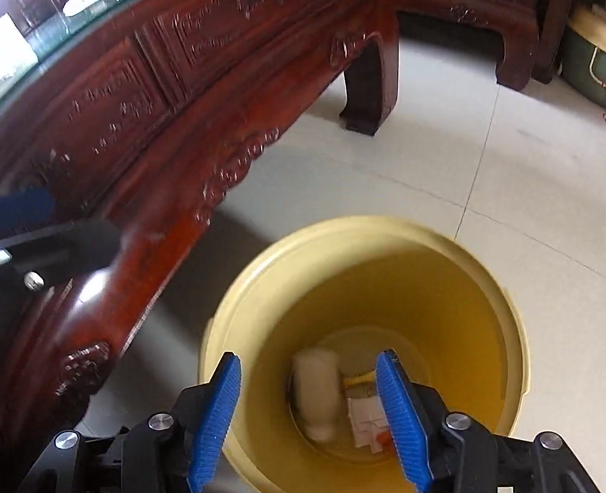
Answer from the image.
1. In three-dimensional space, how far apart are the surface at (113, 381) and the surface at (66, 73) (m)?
0.589 meters
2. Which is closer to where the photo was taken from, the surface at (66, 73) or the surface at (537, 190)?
The surface at (66, 73)
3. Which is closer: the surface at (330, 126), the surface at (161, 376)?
The surface at (161, 376)
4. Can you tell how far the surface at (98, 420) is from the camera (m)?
0.514 meters
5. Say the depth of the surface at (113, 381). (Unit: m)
0.552 meters
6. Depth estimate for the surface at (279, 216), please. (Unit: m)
0.673 meters
